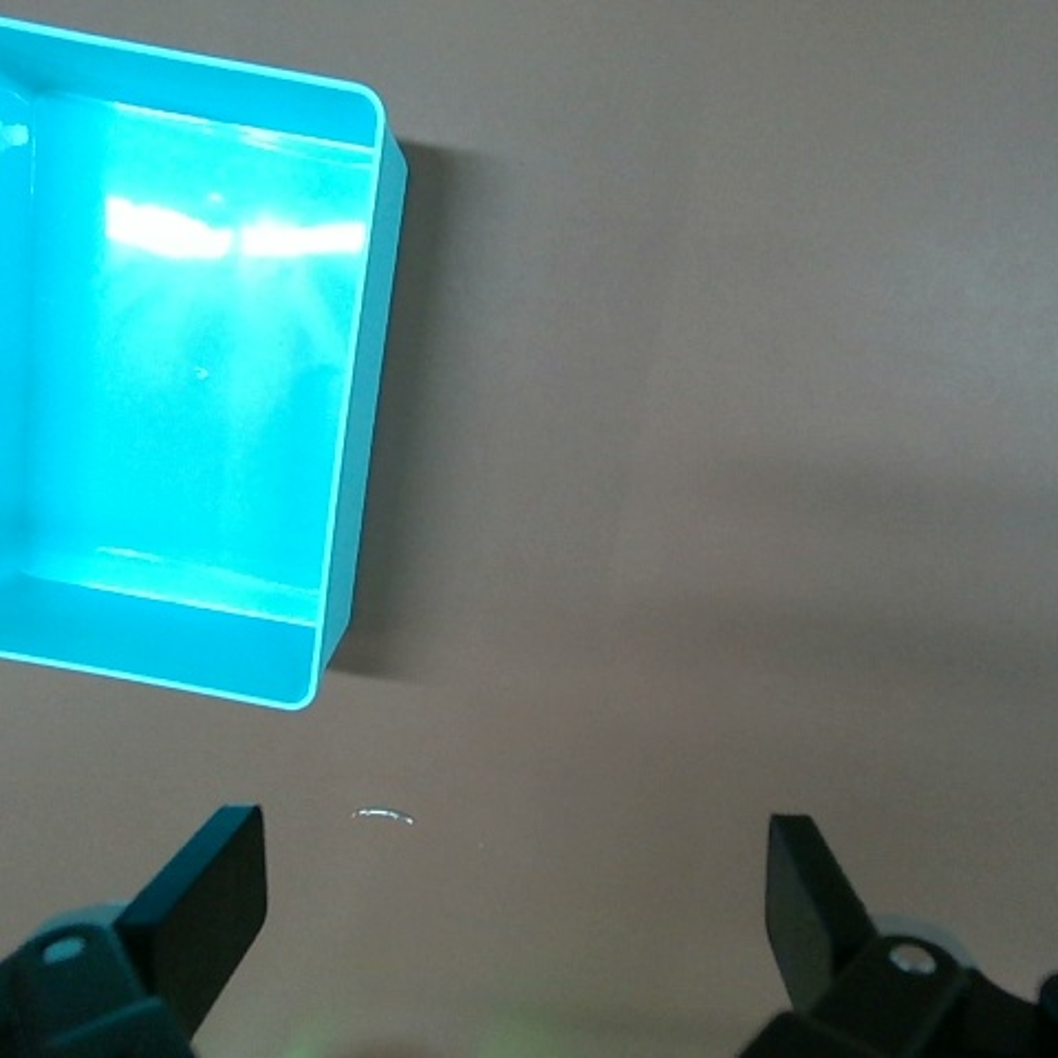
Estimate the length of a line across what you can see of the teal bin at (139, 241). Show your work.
Real size: about 32.2 cm
Opposite edges: (68, 666), (148, 48)
Apparent size = sqrt((148 - 68)^2 + (666 - 48)^2) = 623 px
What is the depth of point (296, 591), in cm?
56.0
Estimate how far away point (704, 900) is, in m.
0.61
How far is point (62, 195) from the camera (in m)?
0.51
